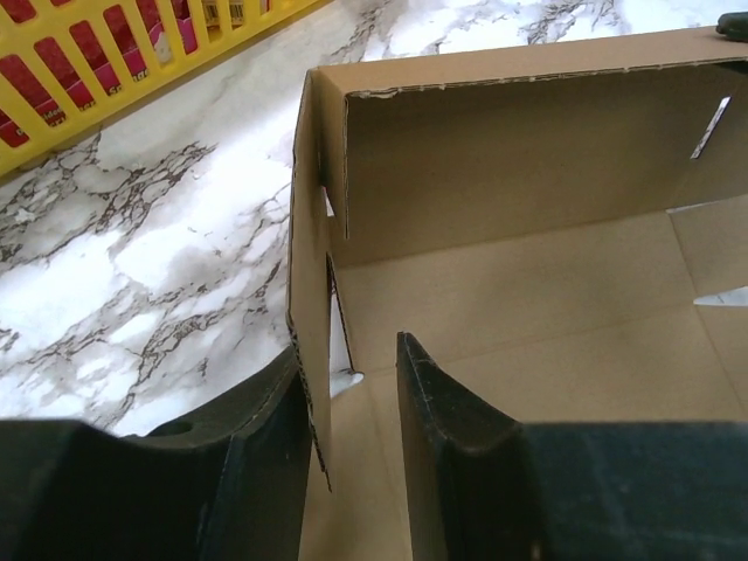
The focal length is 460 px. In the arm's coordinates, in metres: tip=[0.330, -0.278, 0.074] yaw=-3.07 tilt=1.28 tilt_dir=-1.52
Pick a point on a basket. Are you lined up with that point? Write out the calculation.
Basket: pixel (78, 59)
Going straight down, the gripper lands at: (350, 378)
Gap right in the image ≈ -0.118 m
Gap up in the image ≈ 0.119 m
Image right, in the arm's axes = (cos(yaw), sin(yaw)) = (cos(-3.07), sin(-3.07)) = (-0.997, -0.072)
Image up, in the arm's axes = (-sin(yaw), cos(yaw)) = (0.072, -0.997)
Move = gap right × image right + gap up × image up = -0.118 × (-0.997, -0.072) + 0.119 × (0.072, -0.997) = (0.126, -0.110) m
Target = tip + move = (0.330, -0.278) + (0.126, -0.110) = (0.456, -0.388) m
Distance to move = √(0.126² + (-0.110)²) = 0.167 m
Lined up (within 0.02 m)? 0.167 ≥ 0.02, so no
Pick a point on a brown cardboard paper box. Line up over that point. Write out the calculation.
Brown cardboard paper box: pixel (539, 210)
Going straight down, the gripper lands at: (350, 378)
Gap right in the image ≈ 0.085 m
Gap up in the image ≈ 0.074 m
Image right, in the arm's axes = (cos(yaw), sin(yaw)) = (cos(-3.07), sin(-3.07)) = (-0.997, -0.072)
Image up, in the arm's axes = (-sin(yaw), cos(yaw)) = (0.072, -0.997)
Move = gap right × image right + gap up × image up = 0.085 × (-0.997, -0.072) + 0.074 × (0.072, -0.997) = (-0.079, -0.080) m
Target = tip + move = (0.330, -0.278) + (-0.079, -0.080) = (0.251, -0.358) m
Distance to move = √((-0.079)² + (-0.080)²) = 0.112 m
Lined up already (within 0.02 m)? 0.112 ≥ 0.02, so no
